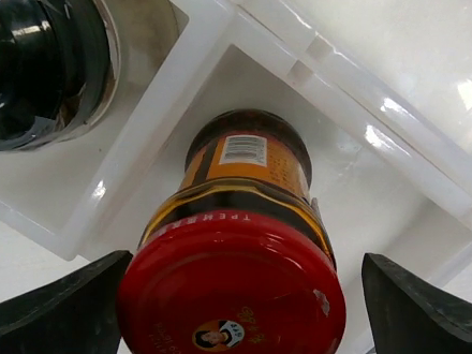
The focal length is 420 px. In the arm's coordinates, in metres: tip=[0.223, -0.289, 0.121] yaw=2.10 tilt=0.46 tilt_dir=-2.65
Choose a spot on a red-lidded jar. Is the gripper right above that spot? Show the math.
Red-lidded jar: at (233, 323)
Where the gripper would land: (246, 261)
Gap right in the picture: about -0.003 m
Gap up in the picture: about 0.002 m
Picture right, in the arm's axes = (cos(yaw), sin(yaw)) = (cos(2.10), sin(2.10)) = (-0.505, 0.863)
Picture up, in the arm's axes = (-sin(yaw), cos(yaw)) = (-0.863, -0.505)
Move = gap right * picture right + gap up * picture up = -0.003 * (-0.505, 0.863) + 0.002 * (-0.863, -0.505) = (0.000, -0.004) m
Goal = tip + move = (0.223, -0.289) + (0.000, -0.004) = (0.223, -0.293) m
Distance to move = sqrt(0.000^2 + (-0.004)^2) = 0.004 m
Lined up (within 0.02 m)? 0.004 < 0.02, so yes
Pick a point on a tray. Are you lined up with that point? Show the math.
Tray: at (247, 28)
Where the gripper would land: (246, 261)
Gap right in the picture: about 0.001 m
Gap up in the picture: about 0.076 m
Picture right, in the arm's axes = (cos(yaw), sin(yaw)) = (cos(2.10), sin(2.10)) = (-0.505, 0.863)
Picture up, in the arm's axes = (-sin(yaw), cos(yaw)) = (-0.863, -0.505)
Move = gap right * picture right + gap up * picture up = 0.001 * (-0.505, 0.863) + 0.076 * (-0.863, -0.505) = (-0.066, -0.038) m
Goal = tip + move = (0.223, -0.289) + (-0.066, -0.038) = (0.157, -0.327) m
Distance to move = sqrt((-0.066)^2 + (-0.038)^2) = 0.076 m
Lined up (within 0.02 m)? 0.076 >= 0.02, so no
